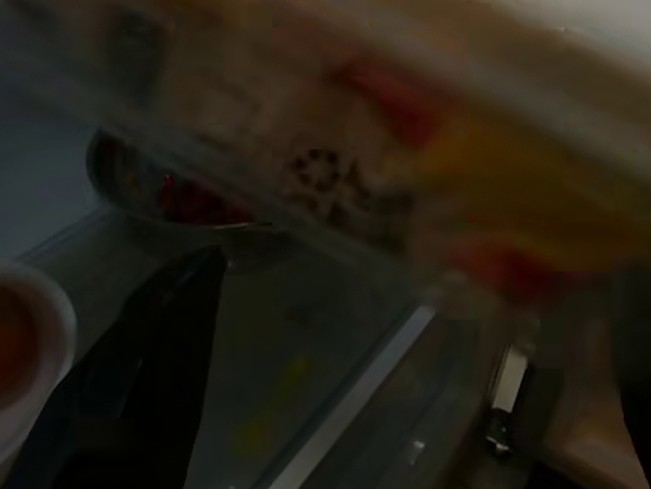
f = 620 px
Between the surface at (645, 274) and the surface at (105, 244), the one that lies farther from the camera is the surface at (105, 244).
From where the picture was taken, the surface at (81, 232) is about 45.1 cm away.
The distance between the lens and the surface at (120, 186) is 42.1 cm.
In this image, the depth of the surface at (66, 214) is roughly 46.3 cm.
